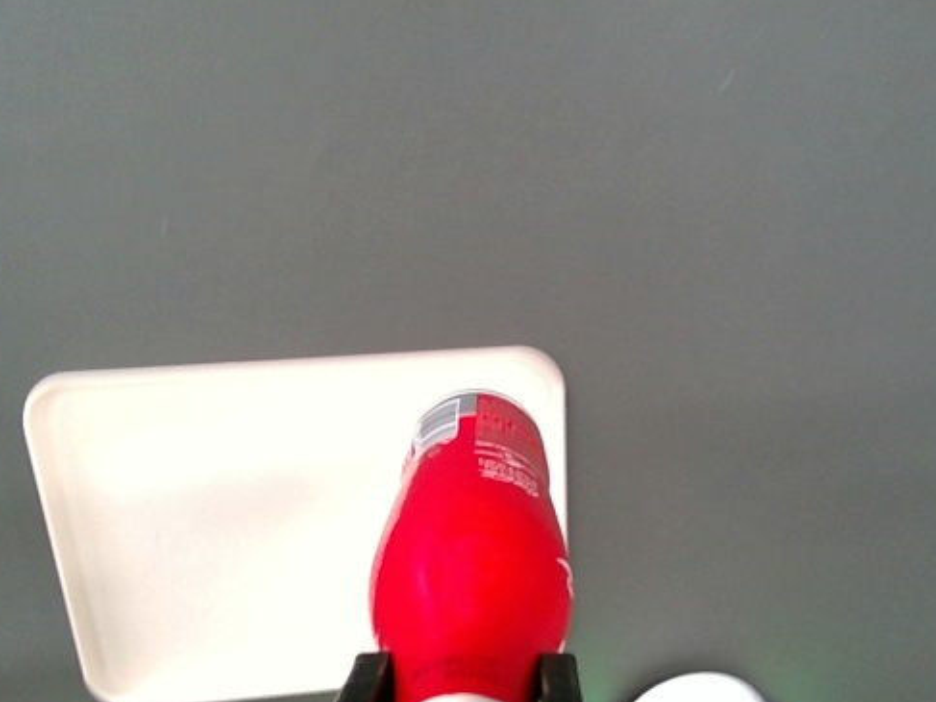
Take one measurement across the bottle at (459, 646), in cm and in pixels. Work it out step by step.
Actual size ≈ 3.8 cm
Edge pixels: (381, 646), (560, 646)
Apparent size = 560 - 381 = 179 px
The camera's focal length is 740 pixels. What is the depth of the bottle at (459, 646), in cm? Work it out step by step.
Distance = focal length * actual size / apparent size = 740 * 3.8 / 179 = 15.7 cm
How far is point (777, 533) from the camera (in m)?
0.61
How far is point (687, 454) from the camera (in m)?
0.58
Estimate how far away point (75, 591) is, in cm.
55.6
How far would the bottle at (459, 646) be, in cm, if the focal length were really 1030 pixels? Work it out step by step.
Distance = focal length * actual size / apparent size = 1030 * 3.8 / 179 = 21.9 cm
